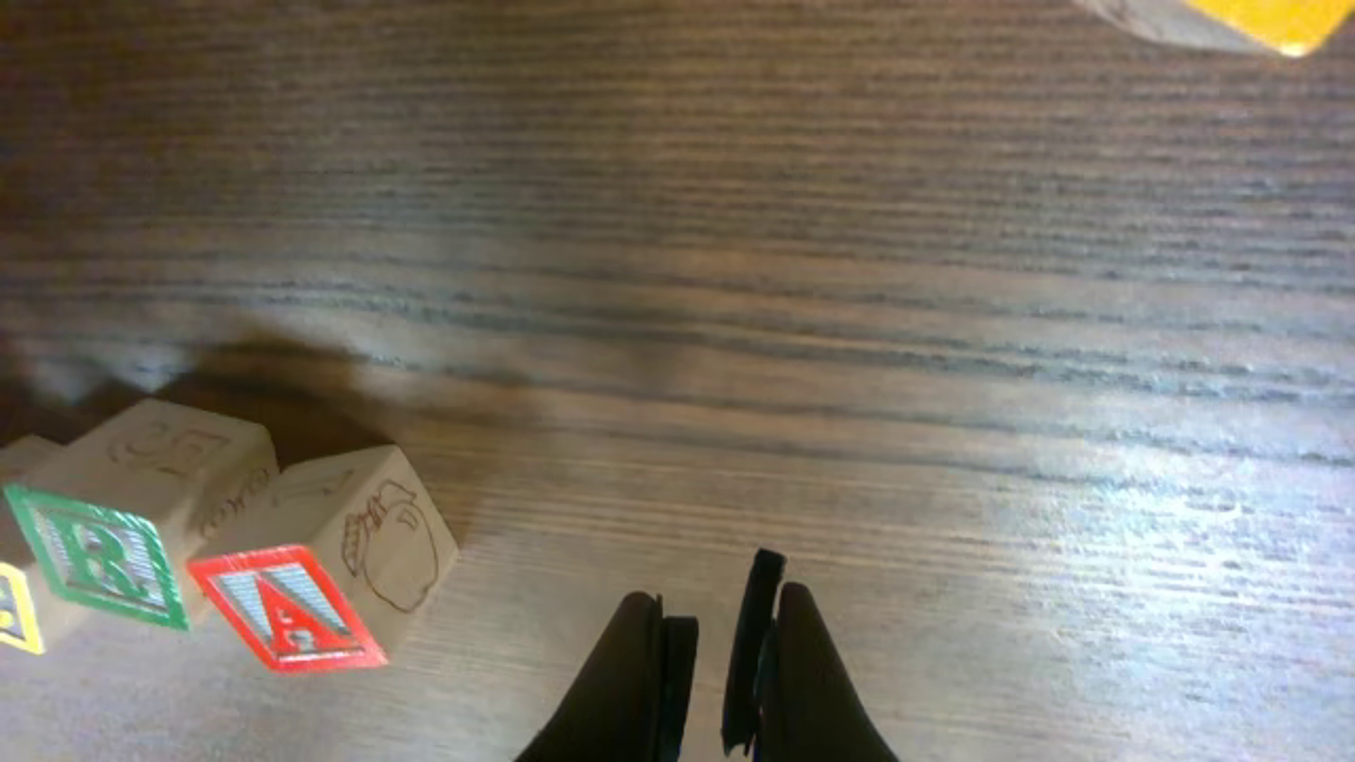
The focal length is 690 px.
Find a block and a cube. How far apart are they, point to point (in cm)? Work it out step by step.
Block: pixel (322, 572), depth ~ 11.7 cm
Cube: pixel (39, 617), depth ~ 14.3 cm
Difference across the image ~ 7.4 cm
Depth difference = 14.3 - 11.7 = 2.6 cm
Total distance = sqrt(difference across the image**2 + depth difference**2) = sqrt(7.4**2 + 2.6**2) = 7.8 cm
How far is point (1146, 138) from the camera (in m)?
0.09
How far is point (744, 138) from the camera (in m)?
0.10
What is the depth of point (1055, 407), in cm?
11.1
